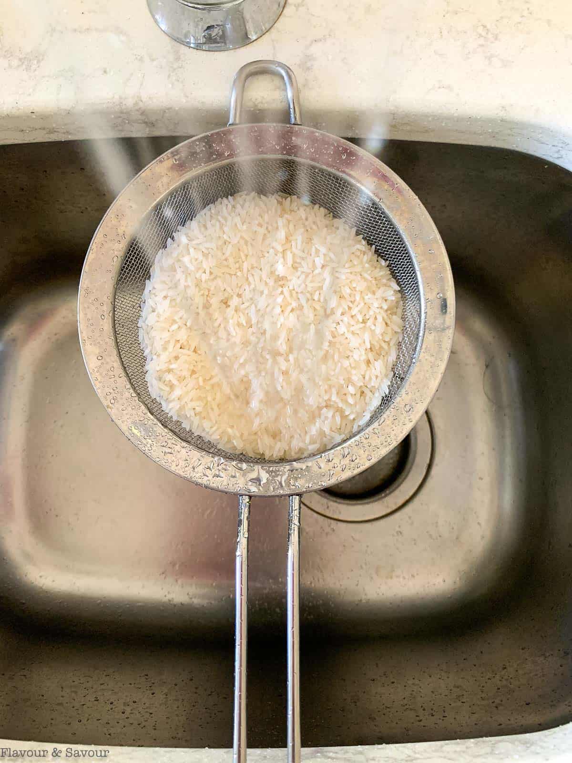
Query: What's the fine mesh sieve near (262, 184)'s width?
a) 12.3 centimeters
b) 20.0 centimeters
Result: b)
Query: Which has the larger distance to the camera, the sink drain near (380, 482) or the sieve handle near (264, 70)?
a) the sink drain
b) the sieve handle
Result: a)
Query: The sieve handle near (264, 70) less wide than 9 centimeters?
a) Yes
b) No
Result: a)
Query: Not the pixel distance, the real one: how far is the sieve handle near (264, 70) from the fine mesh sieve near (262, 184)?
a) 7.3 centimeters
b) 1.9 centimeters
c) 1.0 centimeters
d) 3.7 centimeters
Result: a)
